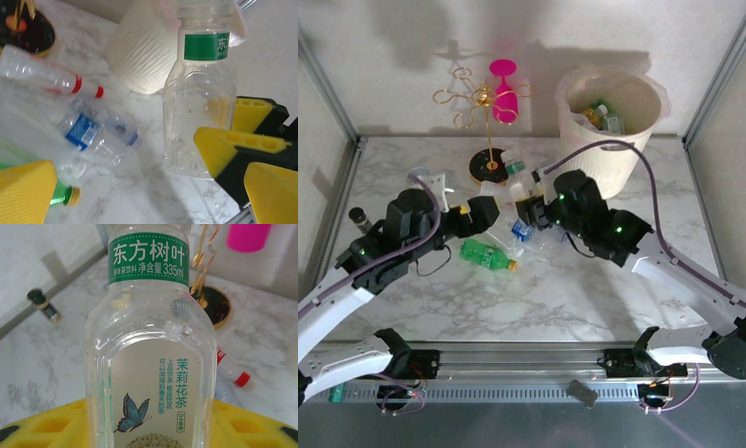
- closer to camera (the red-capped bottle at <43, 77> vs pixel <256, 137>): Pixel <256, 137>
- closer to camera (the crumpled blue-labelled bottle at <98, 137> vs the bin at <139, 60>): The crumpled blue-labelled bottle
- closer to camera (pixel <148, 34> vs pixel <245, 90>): Pixel <148, 34>
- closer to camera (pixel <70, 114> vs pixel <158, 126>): Pixel <70, 114>
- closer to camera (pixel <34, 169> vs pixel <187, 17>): Pixel <34, 169>
